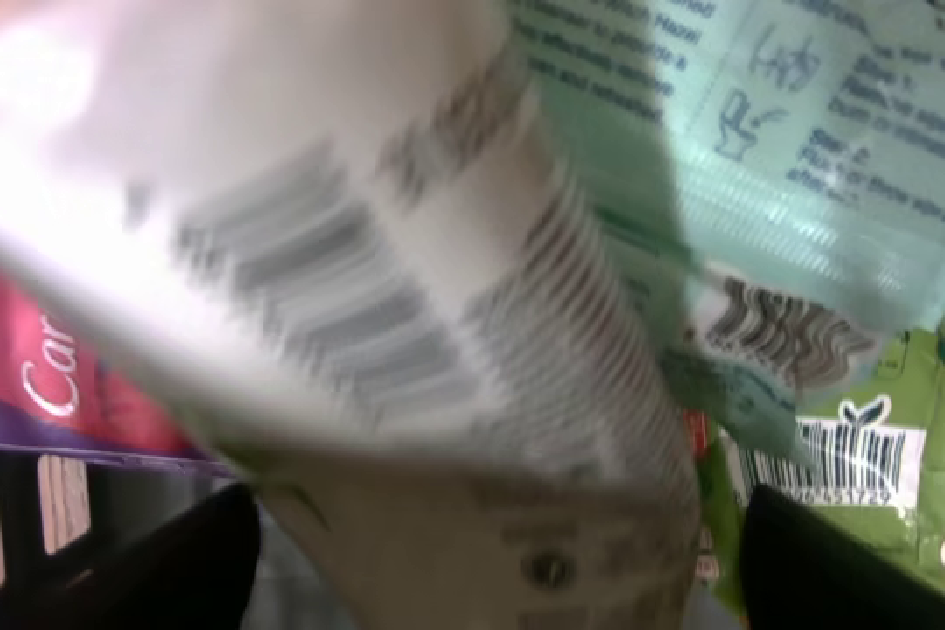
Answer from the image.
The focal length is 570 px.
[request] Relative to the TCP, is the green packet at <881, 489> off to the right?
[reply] Yes
